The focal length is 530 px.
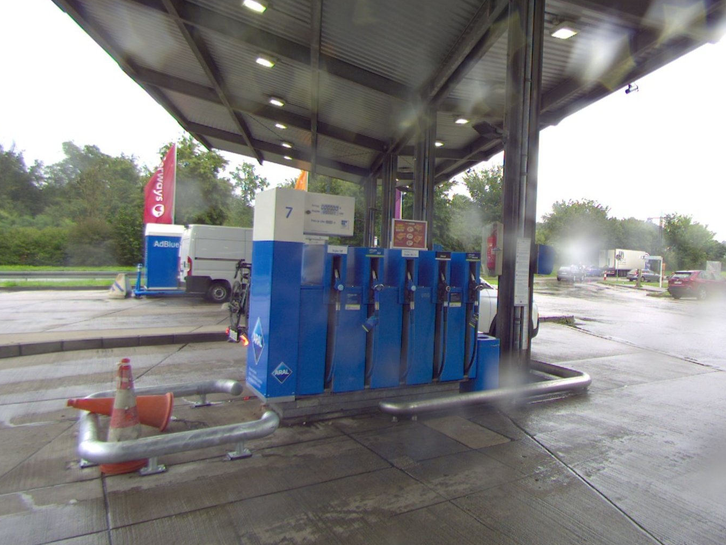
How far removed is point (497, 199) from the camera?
20.4 feet

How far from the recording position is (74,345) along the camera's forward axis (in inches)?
338

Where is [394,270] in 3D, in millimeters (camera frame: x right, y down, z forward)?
(321, -25, 5252)

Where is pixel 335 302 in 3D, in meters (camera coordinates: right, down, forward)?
(-0.24, 0.27, 5.02)

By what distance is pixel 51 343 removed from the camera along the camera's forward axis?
857cm

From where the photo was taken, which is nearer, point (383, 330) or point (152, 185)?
point (383, 330)

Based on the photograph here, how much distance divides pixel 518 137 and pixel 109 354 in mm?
6417

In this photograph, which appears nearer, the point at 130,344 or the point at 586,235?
the point at 130,344

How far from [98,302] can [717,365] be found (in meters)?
15.7

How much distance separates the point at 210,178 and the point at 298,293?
4033 cm

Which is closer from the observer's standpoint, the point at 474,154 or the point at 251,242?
the point at 251,242

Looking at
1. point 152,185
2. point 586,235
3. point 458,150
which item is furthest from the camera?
point 586,235

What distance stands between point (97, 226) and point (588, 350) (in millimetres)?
39457

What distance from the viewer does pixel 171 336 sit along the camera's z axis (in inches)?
370

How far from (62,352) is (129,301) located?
882 cm

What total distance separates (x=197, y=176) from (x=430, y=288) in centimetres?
4340

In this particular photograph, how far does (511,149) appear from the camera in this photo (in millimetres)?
6241

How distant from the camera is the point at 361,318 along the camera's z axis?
5048 mm

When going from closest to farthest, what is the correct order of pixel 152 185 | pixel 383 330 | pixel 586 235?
1. pixel 383 330
2. pixel 152 185
3. pixel 586 235

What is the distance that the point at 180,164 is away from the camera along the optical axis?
135 ft

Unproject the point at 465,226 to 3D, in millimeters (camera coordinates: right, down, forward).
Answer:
(11695, -5032, 58868)

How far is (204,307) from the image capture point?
1512cm

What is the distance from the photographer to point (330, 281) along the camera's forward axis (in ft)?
15.9
